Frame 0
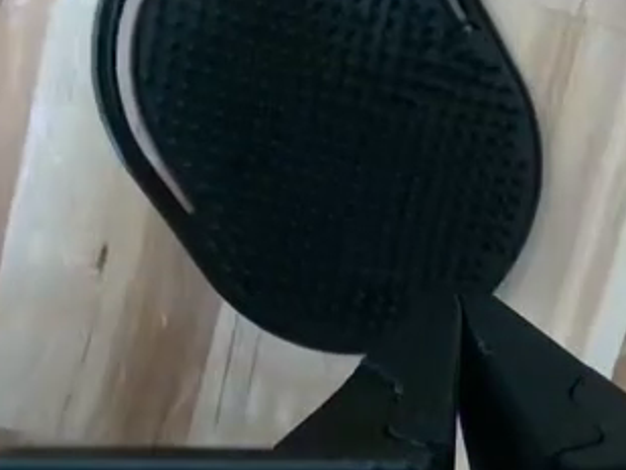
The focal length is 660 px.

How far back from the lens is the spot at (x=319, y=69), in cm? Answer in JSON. {"value_cm": 13.3}
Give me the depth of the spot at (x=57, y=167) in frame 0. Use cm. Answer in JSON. {"value_cm": 13.9}
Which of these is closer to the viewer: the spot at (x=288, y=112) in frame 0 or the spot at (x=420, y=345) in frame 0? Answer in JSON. {"value": "spot at (x=420, y=345) in frame 0"}
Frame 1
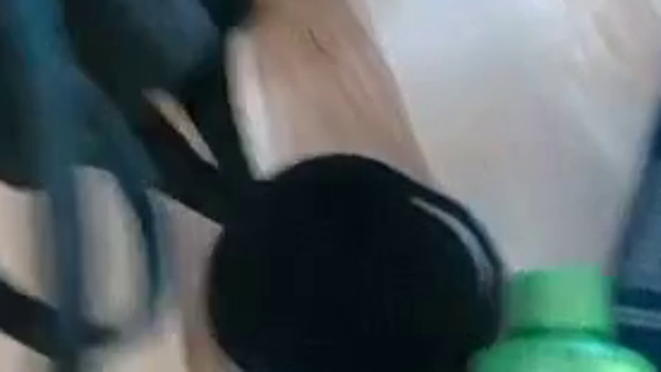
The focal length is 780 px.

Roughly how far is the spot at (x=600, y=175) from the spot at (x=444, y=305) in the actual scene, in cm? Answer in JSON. {"value_cm": 5.2}
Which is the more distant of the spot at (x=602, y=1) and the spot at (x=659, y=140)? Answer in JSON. {"value": "spot at (x=602, y=1)"}
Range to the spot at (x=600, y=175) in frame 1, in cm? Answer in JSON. {"value_cm": 21.8}
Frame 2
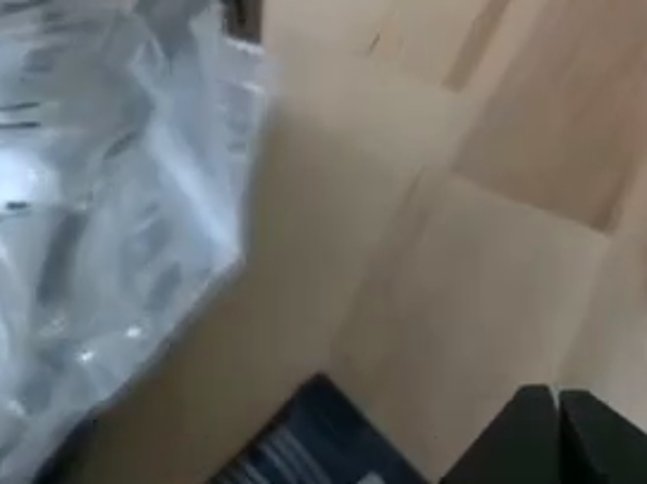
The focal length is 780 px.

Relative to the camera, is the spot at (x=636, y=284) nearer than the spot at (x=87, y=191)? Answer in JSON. {"value": false}
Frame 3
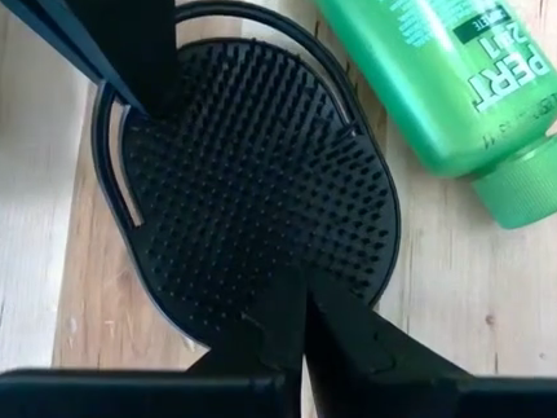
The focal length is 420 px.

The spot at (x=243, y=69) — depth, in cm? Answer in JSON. {"value_cm": 11.5}
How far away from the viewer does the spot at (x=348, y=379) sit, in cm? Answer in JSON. {"value_cm": 6.8}
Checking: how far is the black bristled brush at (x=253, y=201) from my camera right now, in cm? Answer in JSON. {"value_cm": 11.2}
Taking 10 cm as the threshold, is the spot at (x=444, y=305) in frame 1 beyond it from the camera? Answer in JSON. {"value": true}
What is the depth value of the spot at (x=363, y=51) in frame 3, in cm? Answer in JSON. {"value_cm": 11.2}
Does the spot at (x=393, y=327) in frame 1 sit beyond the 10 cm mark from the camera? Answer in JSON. {"value": true}
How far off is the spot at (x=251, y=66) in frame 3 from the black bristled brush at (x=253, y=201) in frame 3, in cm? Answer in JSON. {"value_cm": 3.7}
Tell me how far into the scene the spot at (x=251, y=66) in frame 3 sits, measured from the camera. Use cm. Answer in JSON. {"value_cm": 11.5}
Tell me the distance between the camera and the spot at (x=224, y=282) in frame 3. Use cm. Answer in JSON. {"value_cm": 10.9}
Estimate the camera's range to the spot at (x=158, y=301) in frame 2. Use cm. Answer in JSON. {"value_cm": 10.6}
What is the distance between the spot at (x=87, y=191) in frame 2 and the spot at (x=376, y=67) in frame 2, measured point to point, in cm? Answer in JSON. {"value_cm": 9.8}
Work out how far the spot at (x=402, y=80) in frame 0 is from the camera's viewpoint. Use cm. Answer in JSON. {"value_cm": 13.3}
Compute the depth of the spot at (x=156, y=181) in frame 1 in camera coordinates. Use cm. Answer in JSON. {"value_cm": 21.4}
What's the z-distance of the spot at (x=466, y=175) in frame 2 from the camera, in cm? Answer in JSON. {"value_cm": 17.3}
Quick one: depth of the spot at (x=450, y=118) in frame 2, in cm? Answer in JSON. {"value_cm": 18.0}
